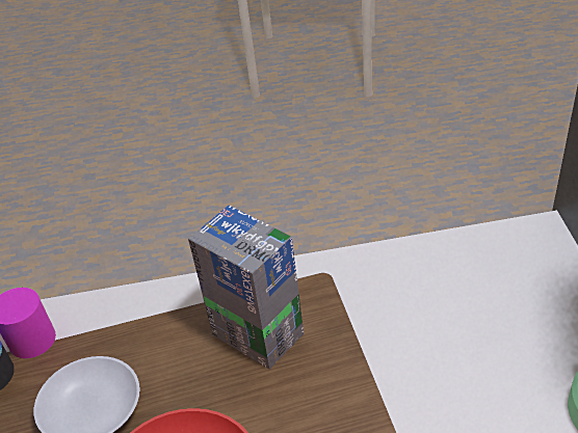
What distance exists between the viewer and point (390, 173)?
2330 millimetres

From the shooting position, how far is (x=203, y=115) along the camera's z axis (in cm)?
262.7

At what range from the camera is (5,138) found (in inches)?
103.36

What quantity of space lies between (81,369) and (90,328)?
0.076 metres

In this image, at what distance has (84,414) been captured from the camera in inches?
33.75

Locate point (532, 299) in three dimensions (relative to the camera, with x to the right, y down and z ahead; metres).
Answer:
(0.292, 0.099, 0.924)

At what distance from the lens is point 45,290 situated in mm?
2106

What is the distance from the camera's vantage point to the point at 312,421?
828 millimetres

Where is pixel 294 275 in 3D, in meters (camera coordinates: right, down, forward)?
(0.006, 0.064, 0.844)

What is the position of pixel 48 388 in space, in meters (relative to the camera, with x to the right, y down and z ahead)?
(-0.263, 0.189, 0.868)

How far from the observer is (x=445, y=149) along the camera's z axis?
2.393 m

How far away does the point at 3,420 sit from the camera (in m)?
0.867

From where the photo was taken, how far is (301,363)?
2.901 feet
